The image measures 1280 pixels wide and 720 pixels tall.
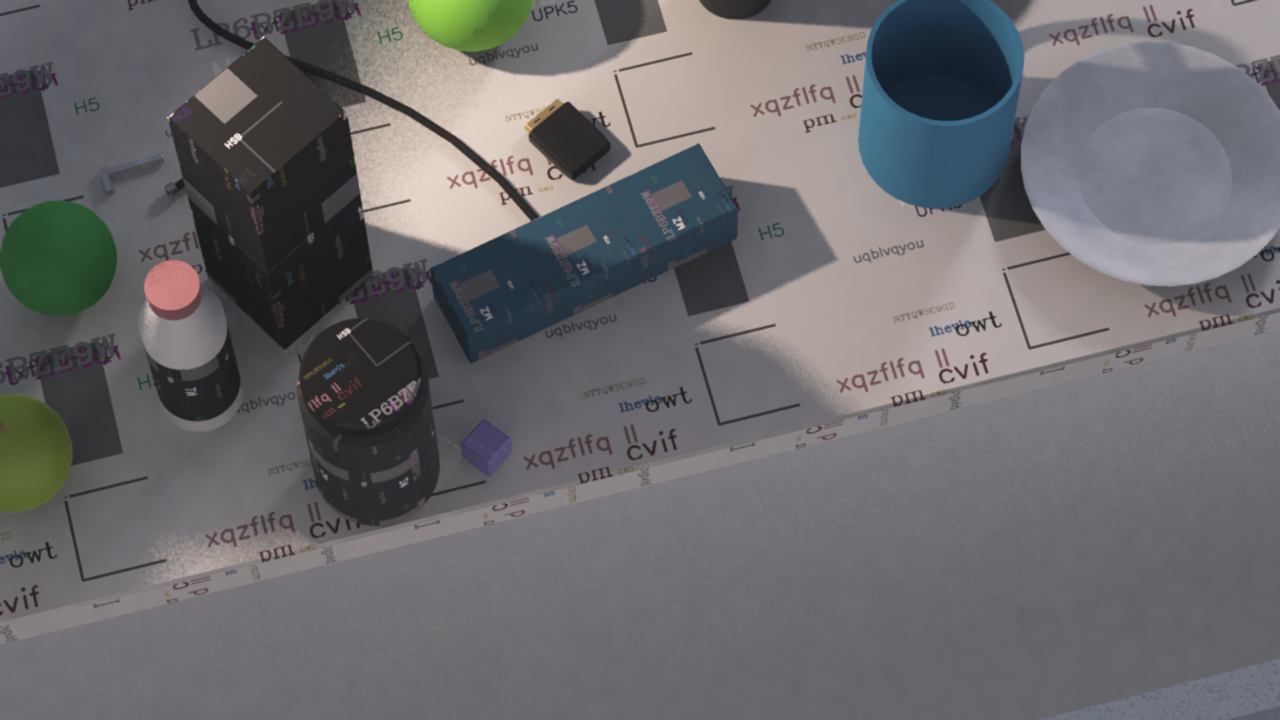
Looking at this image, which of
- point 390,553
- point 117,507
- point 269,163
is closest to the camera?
point 269,163

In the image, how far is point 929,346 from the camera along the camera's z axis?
2.233 metres

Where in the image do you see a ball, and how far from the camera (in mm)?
[58, 258], 2190 mm

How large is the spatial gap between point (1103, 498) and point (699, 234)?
0.714 meters

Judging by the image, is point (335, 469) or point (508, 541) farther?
point (508, 541)

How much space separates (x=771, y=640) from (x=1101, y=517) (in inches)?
10.30

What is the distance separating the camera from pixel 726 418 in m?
2.215

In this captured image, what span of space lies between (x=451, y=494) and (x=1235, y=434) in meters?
0.869

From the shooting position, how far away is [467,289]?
220.6 cm

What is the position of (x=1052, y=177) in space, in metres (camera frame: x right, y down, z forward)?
(0.241, -0.107, 2.264)

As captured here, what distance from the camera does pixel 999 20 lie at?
7.255ft

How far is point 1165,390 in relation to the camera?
9.471 ft

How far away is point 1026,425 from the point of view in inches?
113.23

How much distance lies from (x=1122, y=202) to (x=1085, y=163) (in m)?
0.033

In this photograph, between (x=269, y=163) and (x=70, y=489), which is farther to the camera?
(x=70, y=489)

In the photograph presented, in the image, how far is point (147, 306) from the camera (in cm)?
211.4

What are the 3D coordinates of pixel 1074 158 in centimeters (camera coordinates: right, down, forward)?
(25.5, -11.8, 227.6)

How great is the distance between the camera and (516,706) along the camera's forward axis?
278.8 cm

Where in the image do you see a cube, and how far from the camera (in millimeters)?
(486,447), 2186 millimeters
